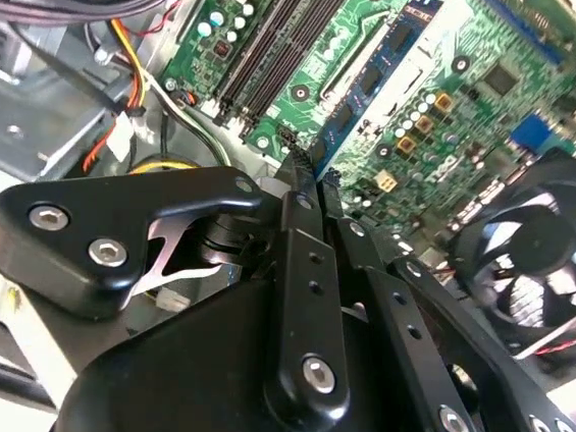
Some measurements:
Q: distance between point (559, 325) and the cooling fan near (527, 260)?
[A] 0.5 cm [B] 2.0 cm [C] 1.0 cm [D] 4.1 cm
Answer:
[D]
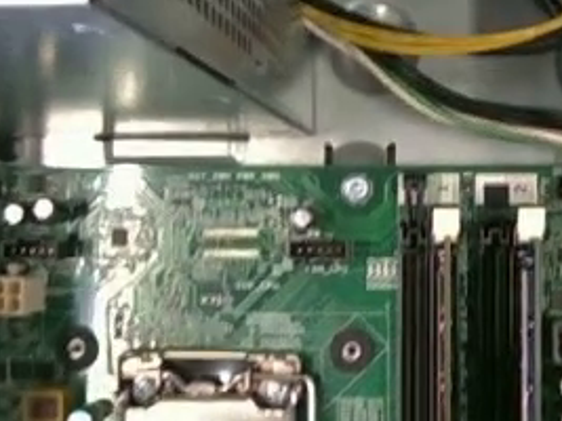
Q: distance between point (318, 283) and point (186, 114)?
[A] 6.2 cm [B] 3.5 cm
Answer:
[A]
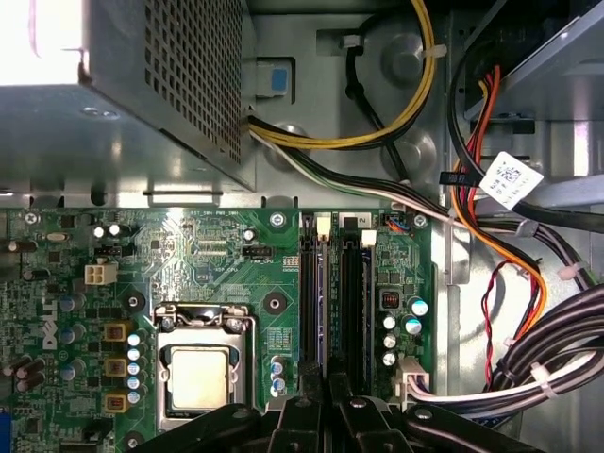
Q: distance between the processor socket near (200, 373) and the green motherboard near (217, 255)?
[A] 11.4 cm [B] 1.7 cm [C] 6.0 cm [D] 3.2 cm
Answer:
[C]
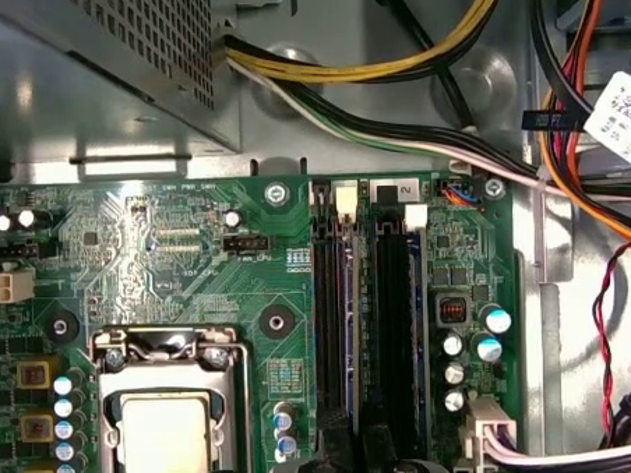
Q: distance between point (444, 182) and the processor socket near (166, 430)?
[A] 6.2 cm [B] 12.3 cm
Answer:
[B]
